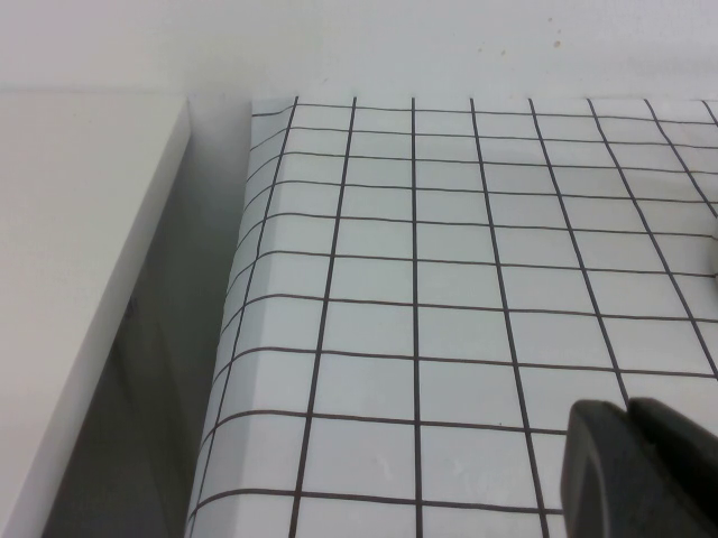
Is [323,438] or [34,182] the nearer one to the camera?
[323,438]

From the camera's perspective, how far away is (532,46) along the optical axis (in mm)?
525

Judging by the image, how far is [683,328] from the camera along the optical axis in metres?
0.351

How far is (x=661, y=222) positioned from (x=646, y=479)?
14.88 inches

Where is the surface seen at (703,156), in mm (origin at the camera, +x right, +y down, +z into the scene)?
(251, -88, 490)

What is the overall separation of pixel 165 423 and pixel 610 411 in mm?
649

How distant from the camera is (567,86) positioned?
546 mm

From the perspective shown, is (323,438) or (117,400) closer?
(323,438)

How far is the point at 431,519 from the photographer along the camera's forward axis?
0.863ft

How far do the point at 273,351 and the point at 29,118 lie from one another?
0.303 m

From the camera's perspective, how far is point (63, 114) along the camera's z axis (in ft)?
1.656

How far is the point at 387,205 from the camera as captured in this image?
42.6cm

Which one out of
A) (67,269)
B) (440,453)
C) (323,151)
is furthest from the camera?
(323,151)

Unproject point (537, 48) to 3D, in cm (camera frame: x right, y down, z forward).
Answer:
(14.2, -17.7, 52.6)

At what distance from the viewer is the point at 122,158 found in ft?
1.517

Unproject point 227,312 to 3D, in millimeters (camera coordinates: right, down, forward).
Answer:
(-70, 19, 374)

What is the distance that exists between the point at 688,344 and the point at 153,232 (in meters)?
0.320

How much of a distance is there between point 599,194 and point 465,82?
0.156 m

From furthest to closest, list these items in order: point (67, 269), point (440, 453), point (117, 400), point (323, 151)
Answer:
1. point (117, 400)
2. point (323, 151)
3. point (67, 269)
4. point (440, 453)

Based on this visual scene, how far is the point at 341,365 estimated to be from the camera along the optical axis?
322 millimetres

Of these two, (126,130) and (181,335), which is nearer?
(126,130)

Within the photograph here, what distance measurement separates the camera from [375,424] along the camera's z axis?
0.297 m

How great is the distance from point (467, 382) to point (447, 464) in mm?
47
